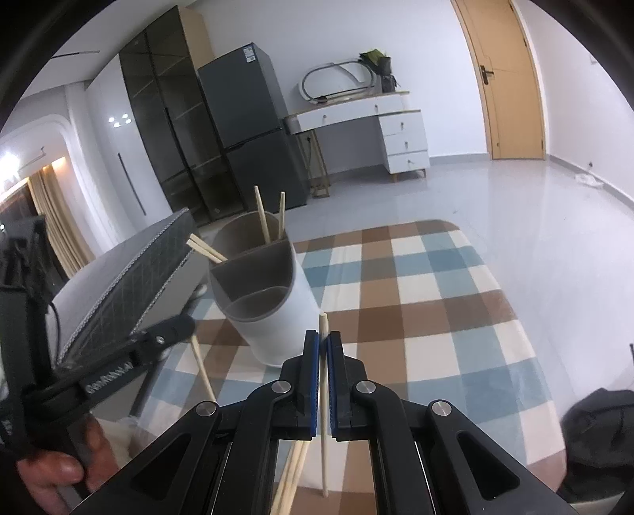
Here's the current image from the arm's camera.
Relative to the camera, is point [482, 233] farther off than point [451, 113]?
Answer: No.
distance from camera to point [321, 182]? (Unit: meters)
Answer: About 2.14 m.
Depth reading at point [364, 222]? (Unit: meters)
Answer: About 1.38 m from the camera.
how far between point [451, 113] and point [201, 201]
(Unit: meters)
Answer: Straight line: 2.50 m.
quick q: point [424, 193] under 0.7 m from the cam?
Answer: No.
what depth is point [414, 142] at
(Unit: meters)
Answer: I'd estimate 1.56 m.
What's the camera's distance to point [201, 201]? (Unit: meters)
Answer: Its depth is about 1.97 m.
How much distance lies between point [424, 193] and point [321, 182], point to point? (Unit: meters)
Answer: I'd say 0.99 m.
